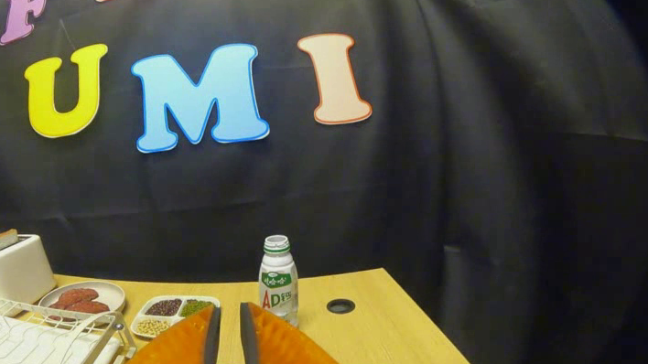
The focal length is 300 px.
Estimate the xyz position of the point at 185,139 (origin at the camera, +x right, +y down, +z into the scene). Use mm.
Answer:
(-336, -125, 681)

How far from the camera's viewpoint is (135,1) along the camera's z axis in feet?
1.975

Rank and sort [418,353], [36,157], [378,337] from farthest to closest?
[36,157] > [378,337] > [418,353]

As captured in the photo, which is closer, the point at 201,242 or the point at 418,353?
the point at 418,353

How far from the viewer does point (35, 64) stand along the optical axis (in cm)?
52.3

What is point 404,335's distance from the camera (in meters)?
0.425

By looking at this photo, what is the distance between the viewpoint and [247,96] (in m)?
0.711

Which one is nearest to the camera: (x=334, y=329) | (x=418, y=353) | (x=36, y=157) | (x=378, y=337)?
(x=418, y=353)

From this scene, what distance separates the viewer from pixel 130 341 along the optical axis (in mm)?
336

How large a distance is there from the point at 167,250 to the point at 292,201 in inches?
14.42

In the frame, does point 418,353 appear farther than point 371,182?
No

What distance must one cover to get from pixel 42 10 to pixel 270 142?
0.976m

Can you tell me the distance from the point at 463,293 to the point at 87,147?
114.2cm

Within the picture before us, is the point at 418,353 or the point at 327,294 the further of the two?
the point at 327,294

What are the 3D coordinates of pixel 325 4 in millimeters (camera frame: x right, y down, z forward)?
(49, -597, 746)

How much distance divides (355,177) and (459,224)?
33.4cm

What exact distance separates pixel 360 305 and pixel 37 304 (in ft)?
2.291

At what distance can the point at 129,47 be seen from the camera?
61.6cm

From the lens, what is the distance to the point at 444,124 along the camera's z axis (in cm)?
79.5

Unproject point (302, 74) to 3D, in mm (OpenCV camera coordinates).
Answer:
(-42, -319, 743)

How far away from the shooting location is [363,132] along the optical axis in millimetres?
792

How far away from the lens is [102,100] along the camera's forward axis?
2.002ft

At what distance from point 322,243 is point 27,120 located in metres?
0.969
